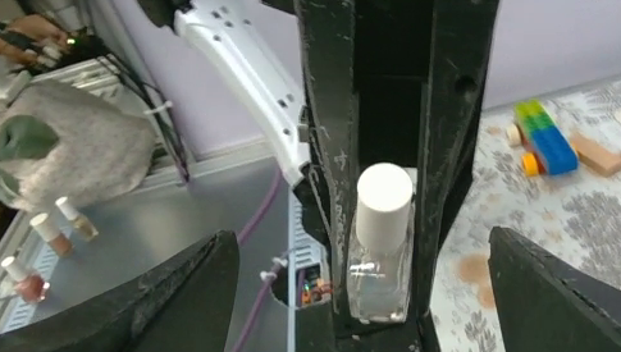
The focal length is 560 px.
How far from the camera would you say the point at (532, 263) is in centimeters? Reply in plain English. The depth is 10.8 cm.
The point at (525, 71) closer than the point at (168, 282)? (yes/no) No.
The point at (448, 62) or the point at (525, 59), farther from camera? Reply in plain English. The point at (525, 59) is more distant.
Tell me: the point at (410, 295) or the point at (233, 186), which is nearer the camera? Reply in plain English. The closer one is the point at (410, 295).
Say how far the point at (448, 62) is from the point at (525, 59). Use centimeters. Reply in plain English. Estimated: 68.8 cm.
